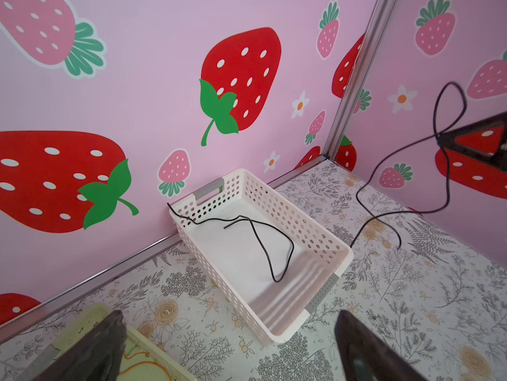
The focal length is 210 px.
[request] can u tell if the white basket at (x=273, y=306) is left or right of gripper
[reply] Right
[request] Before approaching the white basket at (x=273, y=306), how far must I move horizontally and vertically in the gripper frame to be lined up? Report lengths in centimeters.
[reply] Right 7.9cm, down 24.8cm
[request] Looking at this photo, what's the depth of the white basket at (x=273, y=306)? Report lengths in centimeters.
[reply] ~38.5cm
